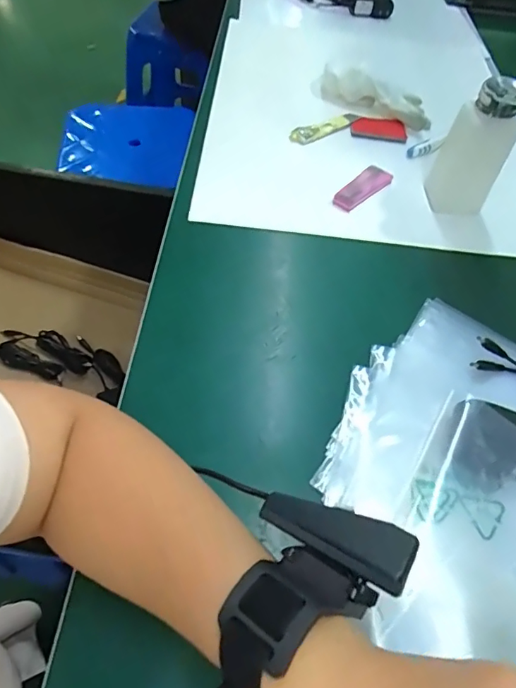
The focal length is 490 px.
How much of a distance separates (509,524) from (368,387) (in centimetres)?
13.1

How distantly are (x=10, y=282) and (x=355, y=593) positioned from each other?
756 mm

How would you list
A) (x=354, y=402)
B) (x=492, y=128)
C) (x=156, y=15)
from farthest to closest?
(x=156, y=15), (x=492, y=128), (x=354, y=402)

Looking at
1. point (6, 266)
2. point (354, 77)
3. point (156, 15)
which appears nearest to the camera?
point (354, 77)

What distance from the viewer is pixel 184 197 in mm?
503

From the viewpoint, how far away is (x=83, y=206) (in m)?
0.69

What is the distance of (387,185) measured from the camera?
55.6 cm

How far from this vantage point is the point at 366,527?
23.6 cm

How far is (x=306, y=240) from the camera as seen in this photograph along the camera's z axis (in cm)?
51.3

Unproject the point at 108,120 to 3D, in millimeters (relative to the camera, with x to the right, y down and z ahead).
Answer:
(-308, -460, 979)

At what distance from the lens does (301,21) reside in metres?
0.85

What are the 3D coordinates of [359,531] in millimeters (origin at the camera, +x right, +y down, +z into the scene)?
(47, 87, 234)

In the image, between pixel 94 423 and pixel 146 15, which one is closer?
pixel 94 423

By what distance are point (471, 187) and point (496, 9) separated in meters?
0.71

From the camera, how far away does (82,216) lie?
2.318ft

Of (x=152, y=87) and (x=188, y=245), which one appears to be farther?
(x=152, y=87)

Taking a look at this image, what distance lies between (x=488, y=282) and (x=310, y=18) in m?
0.64

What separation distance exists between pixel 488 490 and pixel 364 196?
325mm

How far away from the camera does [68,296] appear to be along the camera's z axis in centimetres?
80.0

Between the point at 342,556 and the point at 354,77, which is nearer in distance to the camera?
the point at 342,556

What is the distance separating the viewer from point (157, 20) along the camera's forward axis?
131.1cm

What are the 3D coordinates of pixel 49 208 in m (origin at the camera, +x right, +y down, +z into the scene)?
(-0.305, -0.198, 0.700)

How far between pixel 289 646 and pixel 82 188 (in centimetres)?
62.9
